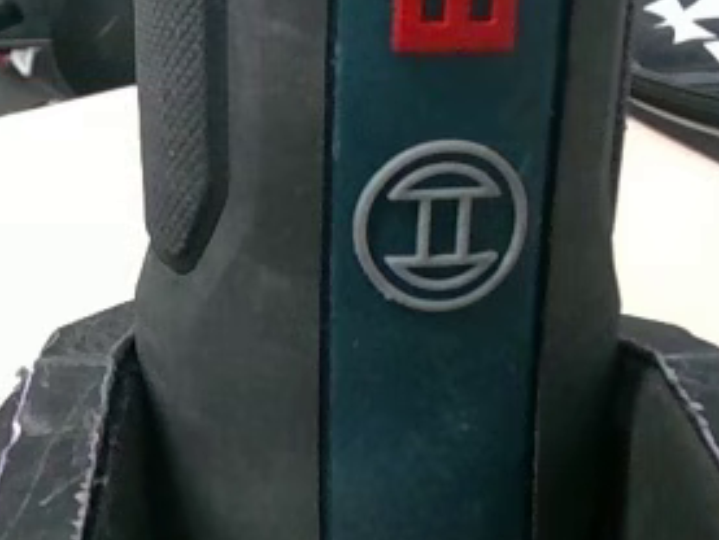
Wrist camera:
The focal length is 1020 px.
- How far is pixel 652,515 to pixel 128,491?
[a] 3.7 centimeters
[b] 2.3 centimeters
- [a] 3.7 centimeters
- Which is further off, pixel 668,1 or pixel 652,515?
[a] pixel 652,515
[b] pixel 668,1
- [b] pixel 668,1
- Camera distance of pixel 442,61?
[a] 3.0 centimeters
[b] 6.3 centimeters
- [b] 6.3 centimeters
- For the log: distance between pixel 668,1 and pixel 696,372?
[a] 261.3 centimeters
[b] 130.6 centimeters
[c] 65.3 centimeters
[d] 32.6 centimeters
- [c] 65.3 centimeters
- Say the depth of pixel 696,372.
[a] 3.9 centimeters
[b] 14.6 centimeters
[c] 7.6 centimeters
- [c] 7.6 centimeters
